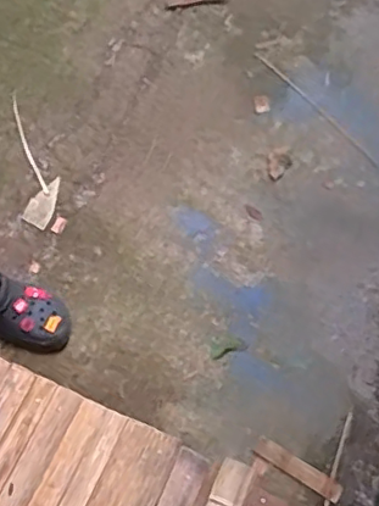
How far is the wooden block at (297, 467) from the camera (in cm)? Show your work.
Opposite edges: (257, 444), (340, 496)
Actual size ≈ 16.1 cm
Size in pixels = √((340 - 257)² + (496 - 444)²) = 98 px
Focal length ≈ 680 px
Distance from the camera = focal length × actual size / size in pixels = 680 × 16.1 / 98 = 111.7 cm
